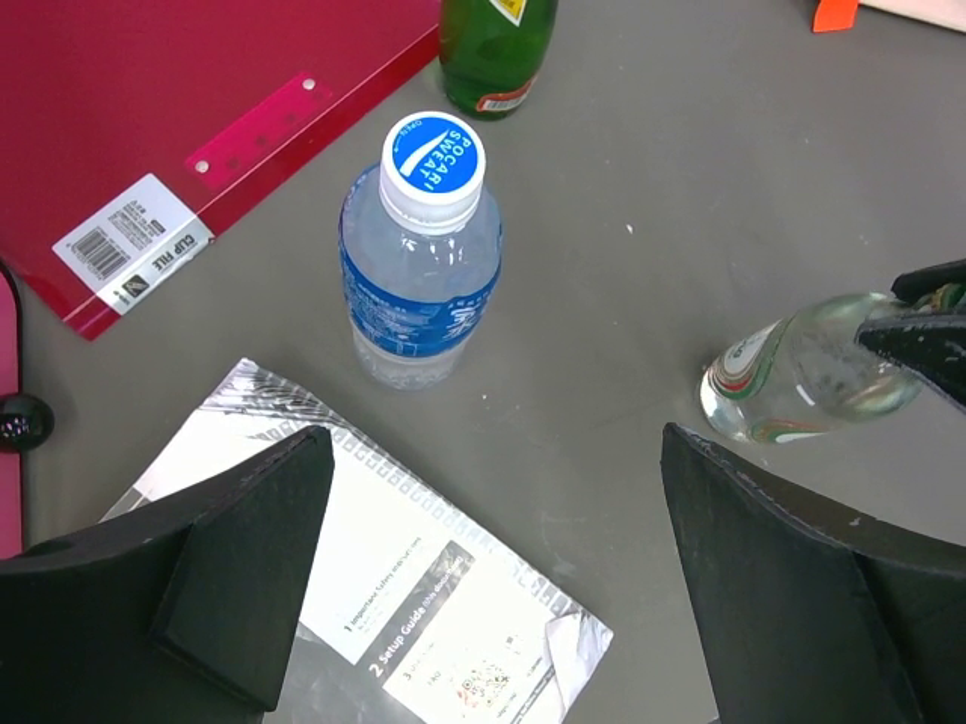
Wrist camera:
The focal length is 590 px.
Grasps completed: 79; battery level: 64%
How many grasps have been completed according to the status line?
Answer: A total of 79 grasps have been completed.
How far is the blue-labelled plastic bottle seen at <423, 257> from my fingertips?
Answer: The separation between the fingertips and the blue-labelled plastic bottle seen at <423, 257> measures 3 inches.
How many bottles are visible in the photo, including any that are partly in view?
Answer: There are three bottles visible.
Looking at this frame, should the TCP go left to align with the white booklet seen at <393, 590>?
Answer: Yep
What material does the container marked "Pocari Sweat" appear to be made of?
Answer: Clear plastic
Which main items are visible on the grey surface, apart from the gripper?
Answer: Bottles, a red file, a wrapped printed guide
